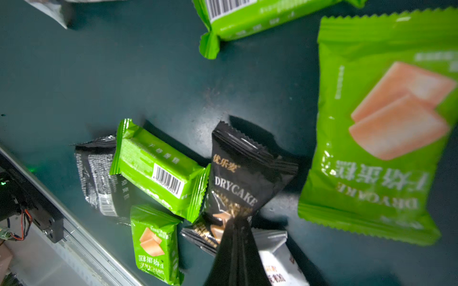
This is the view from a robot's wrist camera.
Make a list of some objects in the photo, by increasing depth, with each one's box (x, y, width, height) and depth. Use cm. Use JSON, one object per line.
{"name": "green snack packet", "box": [298, 8, 160, 237], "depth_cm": 6.2}
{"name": "green snack packet", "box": [193, 0, 173, 59], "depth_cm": 8.1}
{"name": "black snack packet", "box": [181, 122, 117, 130], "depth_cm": 8.8}
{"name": "white snack packet", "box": [252, 228, 57, 58], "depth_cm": 9.8}
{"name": "green snack packet", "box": [110, 119, 100, 104], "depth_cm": 11.0}
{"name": "green snack packet", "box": [130, 205, 54, 80], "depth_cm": 13.5}
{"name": "black snack packet", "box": [75, 136, 59, 88], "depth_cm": 13.6}

